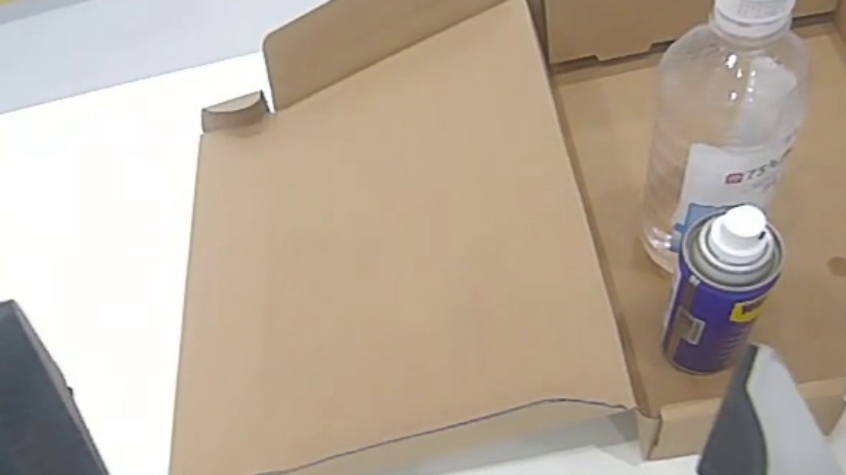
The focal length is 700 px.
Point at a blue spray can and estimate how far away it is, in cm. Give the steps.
Position in the image: (720, 291)
Opposite edges: (674, 282), (766, 298)
Apparent size = sqrt((766 - 674)^2 + (298 - 282)^2) = 93 px
Physical size ≈ 4.0 cm
Distance from the camera = focal length * physical size / apparent size = 700 * 4.0 / 93 = 30.1 cm
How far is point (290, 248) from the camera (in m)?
0.462
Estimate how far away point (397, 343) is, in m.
0.388
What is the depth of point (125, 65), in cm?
200.7
